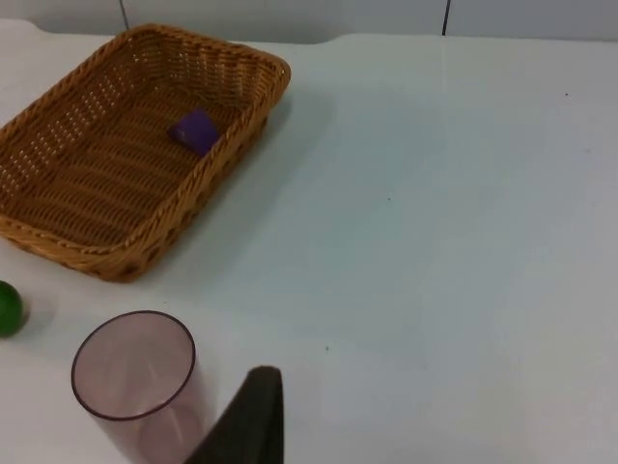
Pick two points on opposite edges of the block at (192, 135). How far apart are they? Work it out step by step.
True span: about 3.8 cm
Edge pixels: (183, 145), (210, 118)
Span in the image = sqrt((210 - 183)^2 + (145 - 118)^2) = 38 px
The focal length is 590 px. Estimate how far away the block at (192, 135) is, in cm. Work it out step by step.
Distance from the camera = focal length * true span / span in the image = 590 * 3.8 / 38 = 59.0 cm
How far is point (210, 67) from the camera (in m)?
0.625
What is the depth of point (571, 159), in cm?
58.6
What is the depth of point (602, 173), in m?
0.572
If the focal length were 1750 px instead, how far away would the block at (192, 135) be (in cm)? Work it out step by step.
Distance from the camera = focal length * true span / span in the image = 1750 * 3.8 / 38 = 175.0 cm
